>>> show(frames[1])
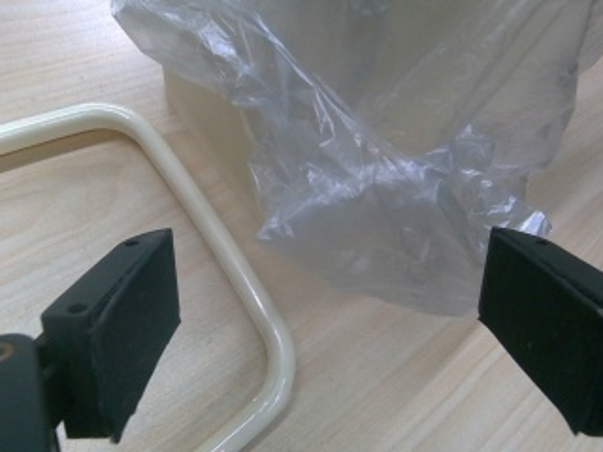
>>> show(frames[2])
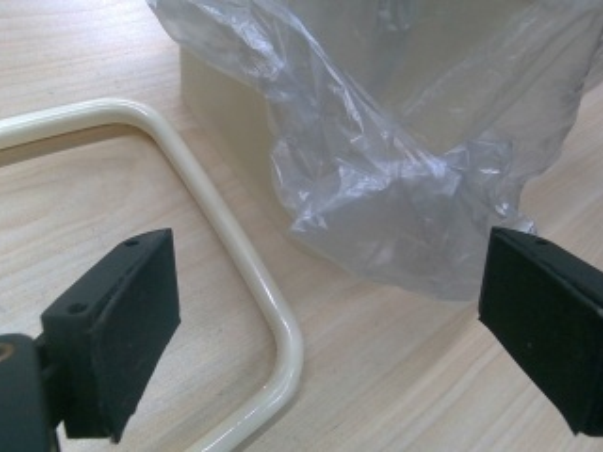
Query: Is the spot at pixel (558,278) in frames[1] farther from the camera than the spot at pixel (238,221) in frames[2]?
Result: No.
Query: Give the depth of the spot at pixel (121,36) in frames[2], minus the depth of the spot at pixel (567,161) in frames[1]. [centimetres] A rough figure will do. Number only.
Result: -5
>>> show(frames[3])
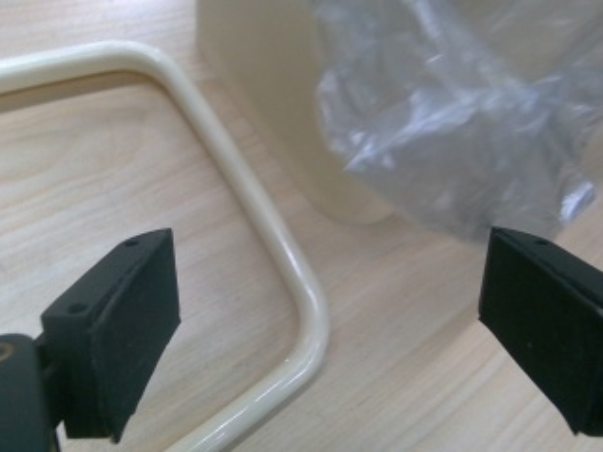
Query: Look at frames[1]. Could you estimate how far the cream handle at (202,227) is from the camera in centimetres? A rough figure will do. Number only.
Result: 18
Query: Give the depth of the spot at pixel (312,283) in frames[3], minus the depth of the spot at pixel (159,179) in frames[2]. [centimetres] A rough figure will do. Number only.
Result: -3
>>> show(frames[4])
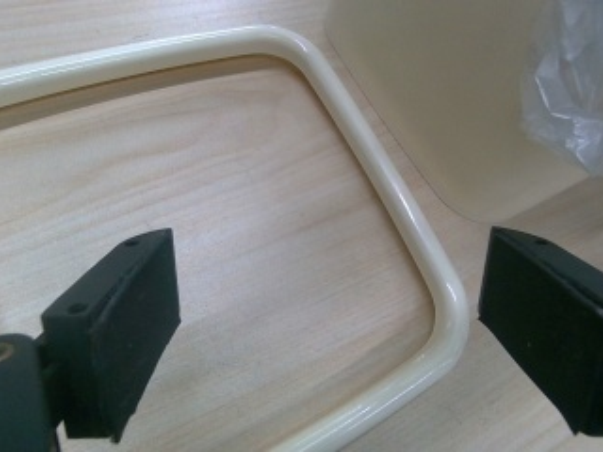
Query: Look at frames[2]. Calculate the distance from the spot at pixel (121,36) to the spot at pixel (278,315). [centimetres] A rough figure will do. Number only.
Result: 18
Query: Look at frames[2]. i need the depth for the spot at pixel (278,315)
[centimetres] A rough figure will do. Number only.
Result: 18
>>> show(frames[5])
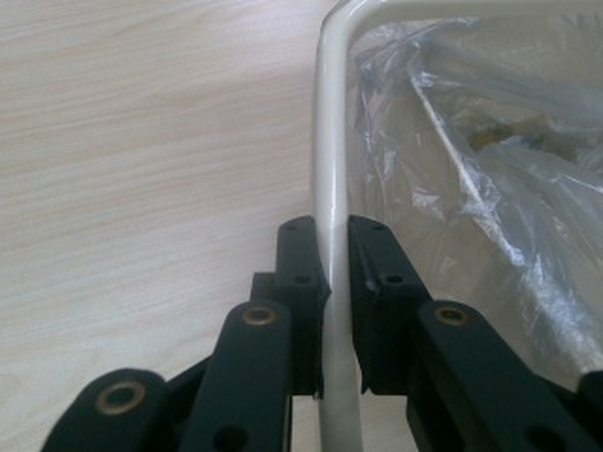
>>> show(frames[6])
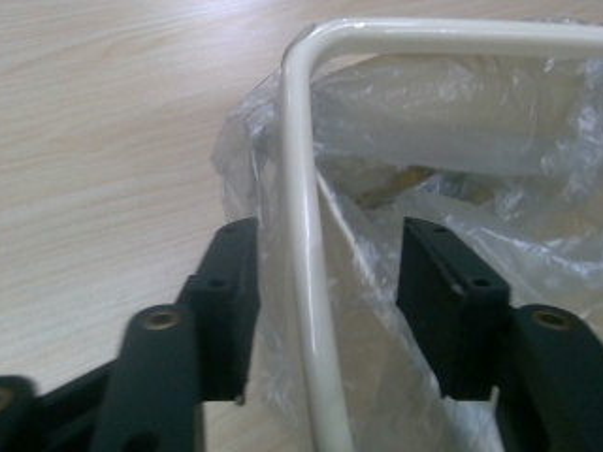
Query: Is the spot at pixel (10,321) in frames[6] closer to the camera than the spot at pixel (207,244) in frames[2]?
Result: No.
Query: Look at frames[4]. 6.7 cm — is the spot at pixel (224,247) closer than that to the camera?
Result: No.
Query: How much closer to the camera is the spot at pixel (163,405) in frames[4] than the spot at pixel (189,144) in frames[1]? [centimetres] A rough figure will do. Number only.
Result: 8
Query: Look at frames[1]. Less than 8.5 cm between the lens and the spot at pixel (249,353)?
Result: No.
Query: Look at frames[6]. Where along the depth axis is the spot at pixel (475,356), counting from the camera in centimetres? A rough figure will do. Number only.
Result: 7
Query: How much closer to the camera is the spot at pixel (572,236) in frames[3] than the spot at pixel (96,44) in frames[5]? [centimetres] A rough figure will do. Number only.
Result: 8
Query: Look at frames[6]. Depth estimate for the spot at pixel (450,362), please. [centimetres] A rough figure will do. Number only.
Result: 8
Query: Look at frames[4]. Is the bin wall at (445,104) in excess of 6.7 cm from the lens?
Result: Yes.
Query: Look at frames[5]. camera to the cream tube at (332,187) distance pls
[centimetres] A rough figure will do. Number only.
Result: 10
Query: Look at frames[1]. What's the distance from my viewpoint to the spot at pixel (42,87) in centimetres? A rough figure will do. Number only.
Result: 20
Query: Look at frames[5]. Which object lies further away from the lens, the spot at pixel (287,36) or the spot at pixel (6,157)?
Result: spot at pixel (287,36)
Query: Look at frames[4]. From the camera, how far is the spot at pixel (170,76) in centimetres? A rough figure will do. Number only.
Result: 17
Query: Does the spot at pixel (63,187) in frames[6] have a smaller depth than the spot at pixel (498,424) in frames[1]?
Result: No.
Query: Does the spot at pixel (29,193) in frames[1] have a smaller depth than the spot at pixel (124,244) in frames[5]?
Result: Yes.
